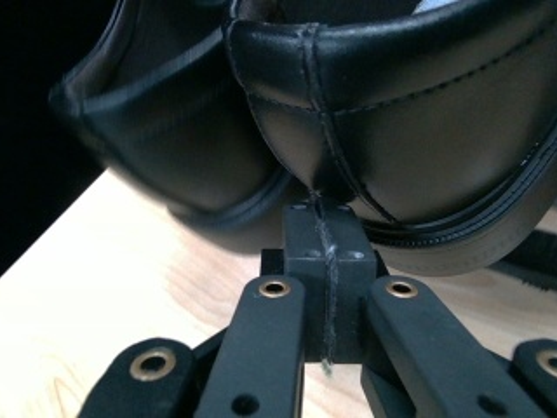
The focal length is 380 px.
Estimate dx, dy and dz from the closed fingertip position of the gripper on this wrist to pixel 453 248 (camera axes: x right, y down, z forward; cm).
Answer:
(4.3, 0.6, 0.3)

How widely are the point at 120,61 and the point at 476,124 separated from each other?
0.478ft

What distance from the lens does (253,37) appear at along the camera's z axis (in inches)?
3.07

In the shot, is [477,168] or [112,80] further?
[112,80]

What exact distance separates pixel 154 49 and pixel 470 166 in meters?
0.151

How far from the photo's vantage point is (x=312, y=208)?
11.1cm

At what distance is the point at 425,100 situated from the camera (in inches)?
2.87

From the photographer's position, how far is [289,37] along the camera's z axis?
72mm

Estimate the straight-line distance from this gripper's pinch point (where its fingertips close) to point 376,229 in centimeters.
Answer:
2.1

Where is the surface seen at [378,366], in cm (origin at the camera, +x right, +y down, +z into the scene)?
(2.0, 3.1, 7.5)

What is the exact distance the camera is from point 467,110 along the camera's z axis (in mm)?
76

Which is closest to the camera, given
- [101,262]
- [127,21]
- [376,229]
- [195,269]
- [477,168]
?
[477,168]

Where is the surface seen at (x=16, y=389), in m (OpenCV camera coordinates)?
(-0.227, 0.157, 0.330)

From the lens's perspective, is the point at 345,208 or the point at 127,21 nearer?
the point at 345,208

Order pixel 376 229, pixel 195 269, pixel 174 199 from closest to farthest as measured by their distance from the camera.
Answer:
pixel 376 229, pixel 174 199, pixel 195 269

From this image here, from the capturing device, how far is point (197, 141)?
13.0 cm

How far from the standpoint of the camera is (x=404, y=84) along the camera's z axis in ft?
0.230

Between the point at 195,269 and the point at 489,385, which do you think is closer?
the point at 489,385

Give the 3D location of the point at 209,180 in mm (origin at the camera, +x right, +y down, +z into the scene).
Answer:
(-26, -11, 142)

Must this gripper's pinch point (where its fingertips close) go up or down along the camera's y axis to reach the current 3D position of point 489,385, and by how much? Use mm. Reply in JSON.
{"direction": "down", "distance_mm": 17}

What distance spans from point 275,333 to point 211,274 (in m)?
0.260

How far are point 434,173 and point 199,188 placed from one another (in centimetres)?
8.6

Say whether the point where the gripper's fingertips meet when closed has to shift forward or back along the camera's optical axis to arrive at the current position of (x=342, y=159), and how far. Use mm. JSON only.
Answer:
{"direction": "back", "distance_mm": 26}

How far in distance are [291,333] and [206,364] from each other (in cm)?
1.6

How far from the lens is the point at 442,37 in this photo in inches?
2.49

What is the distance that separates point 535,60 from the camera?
7.1 cm

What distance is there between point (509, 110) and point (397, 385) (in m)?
0.061
